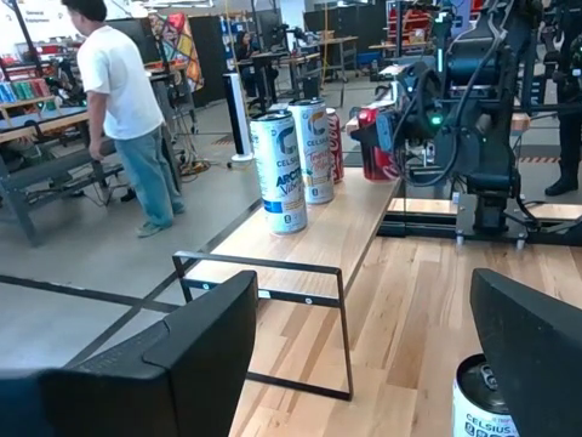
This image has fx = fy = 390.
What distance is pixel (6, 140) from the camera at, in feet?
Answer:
It's roughly 9.4 feet from the lens.
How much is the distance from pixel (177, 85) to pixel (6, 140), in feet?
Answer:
Best guess: 6.4 feet.
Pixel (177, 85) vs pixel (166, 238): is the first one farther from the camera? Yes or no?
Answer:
yes
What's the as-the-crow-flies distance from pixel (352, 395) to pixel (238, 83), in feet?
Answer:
Looks like 14.5 feet.
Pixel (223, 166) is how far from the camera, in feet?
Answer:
I'd estimate 14.8 feet.
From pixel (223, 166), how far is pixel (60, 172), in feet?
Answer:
5.4 feet
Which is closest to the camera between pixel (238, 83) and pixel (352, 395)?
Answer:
Pixel (352, 395) is closer.
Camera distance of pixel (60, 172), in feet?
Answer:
Looks like 10.8 feet.
